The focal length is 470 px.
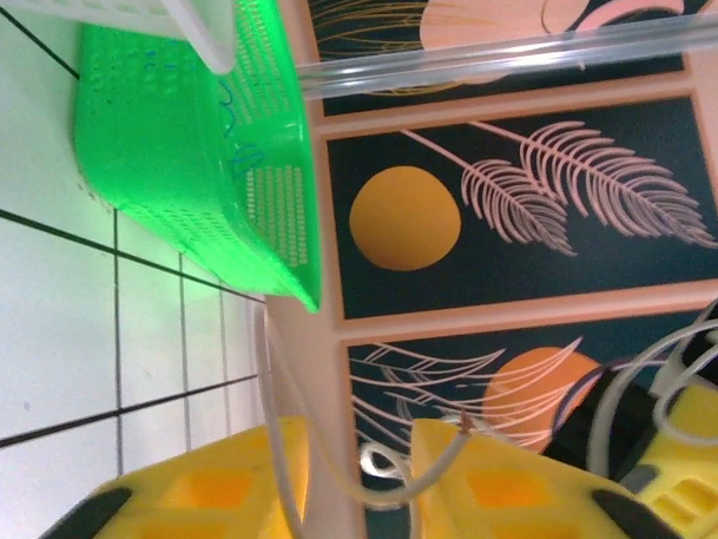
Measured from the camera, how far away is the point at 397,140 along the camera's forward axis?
0.791 m

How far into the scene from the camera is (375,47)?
755mm

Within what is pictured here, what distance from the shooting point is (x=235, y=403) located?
50.0 centimetres

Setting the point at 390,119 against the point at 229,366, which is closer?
the point at 229,366

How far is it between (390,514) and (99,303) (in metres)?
0.583

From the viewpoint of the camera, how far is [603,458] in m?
0.195

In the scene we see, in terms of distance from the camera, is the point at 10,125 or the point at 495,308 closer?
the point at 10,125

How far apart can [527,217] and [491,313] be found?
167 millimetres

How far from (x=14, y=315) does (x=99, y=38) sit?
16.4cm

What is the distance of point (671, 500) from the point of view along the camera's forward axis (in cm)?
14.7

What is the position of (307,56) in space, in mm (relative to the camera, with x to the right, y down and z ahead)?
(-85, -348, 757)

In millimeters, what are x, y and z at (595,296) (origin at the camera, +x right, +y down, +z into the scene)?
(371, 42, 733)

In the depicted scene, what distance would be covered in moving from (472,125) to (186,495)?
2.625 ft

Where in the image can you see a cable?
(270, 400)

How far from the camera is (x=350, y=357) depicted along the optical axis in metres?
0.738

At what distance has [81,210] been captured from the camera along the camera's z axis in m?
0.265

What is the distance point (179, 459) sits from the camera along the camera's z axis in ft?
0.237
